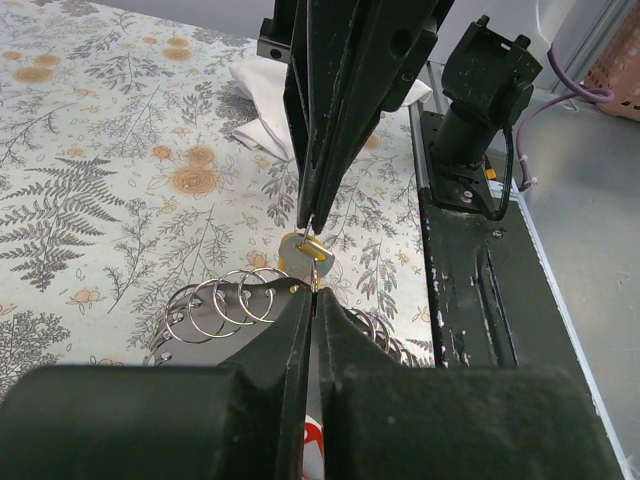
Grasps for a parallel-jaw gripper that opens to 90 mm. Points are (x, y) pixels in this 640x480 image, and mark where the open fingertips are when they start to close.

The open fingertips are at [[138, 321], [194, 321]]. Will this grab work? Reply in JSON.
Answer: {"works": true}

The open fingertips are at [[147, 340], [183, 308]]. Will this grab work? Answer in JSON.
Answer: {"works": false, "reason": "slips"}

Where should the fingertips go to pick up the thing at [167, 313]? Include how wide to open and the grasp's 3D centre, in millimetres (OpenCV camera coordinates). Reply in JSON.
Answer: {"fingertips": [[143, 322], [183, 332]], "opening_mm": 29, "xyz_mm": [-112, 58, 274]}

